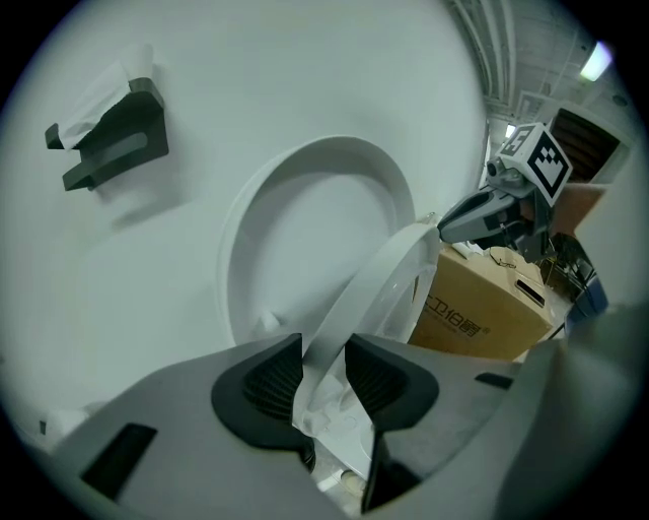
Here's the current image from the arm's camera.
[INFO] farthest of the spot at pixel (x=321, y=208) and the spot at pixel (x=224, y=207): The spot at pixel (x=224, y=207).
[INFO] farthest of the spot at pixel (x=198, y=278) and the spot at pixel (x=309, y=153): The spot at pixel (x=198, y=278).
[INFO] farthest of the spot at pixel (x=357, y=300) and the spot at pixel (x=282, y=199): The spot at pixel (x=282, y=199).
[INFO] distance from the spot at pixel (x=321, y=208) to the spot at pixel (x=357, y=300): 11.4 cm.
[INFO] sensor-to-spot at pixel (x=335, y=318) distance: 9.6 cm.
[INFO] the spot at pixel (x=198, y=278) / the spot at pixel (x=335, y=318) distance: 34.5 cm.
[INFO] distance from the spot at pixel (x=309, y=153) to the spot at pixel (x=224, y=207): 23.0 cm.
